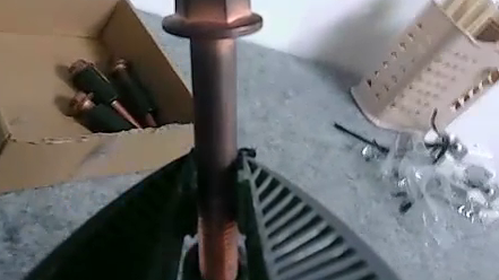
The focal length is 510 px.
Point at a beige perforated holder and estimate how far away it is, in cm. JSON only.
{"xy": [462, 44], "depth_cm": 59.2}
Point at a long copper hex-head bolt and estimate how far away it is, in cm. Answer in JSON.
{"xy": [215, 15], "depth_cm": 10.5}
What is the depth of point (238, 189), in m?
0.116
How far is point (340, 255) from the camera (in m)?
0.090
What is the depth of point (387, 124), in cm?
65.8
